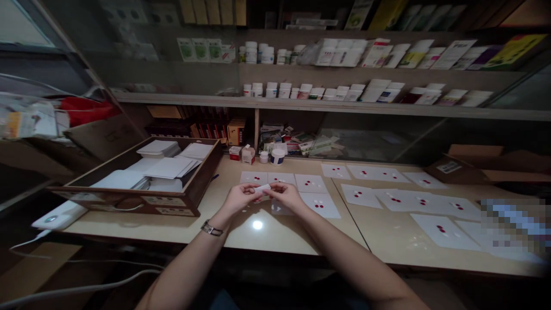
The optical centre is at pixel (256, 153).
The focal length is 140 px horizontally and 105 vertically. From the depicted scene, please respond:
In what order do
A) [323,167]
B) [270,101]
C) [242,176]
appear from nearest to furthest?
1. [270,101]
2. [242,176]
3. [323,167]

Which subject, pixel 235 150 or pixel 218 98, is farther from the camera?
pixel 235 150

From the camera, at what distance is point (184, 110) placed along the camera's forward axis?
635 millimetres

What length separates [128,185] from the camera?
37.4 cm

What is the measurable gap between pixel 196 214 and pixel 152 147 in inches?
14.69

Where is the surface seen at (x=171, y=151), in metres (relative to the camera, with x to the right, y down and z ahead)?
(-0.343, -0.012, 0.553)

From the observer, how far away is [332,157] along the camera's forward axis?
0.628m

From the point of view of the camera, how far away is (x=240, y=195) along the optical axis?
0.337m

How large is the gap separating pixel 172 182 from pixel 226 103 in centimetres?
36.9

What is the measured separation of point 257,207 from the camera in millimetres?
406

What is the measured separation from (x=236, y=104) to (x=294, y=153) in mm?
382

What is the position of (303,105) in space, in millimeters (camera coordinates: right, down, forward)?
(151, -204, 435)

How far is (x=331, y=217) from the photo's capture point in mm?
393

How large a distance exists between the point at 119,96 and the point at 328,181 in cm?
82.4

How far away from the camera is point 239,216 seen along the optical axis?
1.208ft

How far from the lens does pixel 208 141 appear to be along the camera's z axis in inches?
22.51

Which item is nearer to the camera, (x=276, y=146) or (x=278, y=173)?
(x=278, y=173)

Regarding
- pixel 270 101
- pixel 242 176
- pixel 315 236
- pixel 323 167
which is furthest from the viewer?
pixel 323 167

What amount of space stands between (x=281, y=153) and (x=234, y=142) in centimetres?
27.8

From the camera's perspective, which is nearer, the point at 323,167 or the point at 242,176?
the point at 242,176

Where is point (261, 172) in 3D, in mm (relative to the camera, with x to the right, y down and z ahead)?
(21, 98, 540)

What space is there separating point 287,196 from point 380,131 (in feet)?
3.395

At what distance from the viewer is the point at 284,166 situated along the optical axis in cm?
58.2
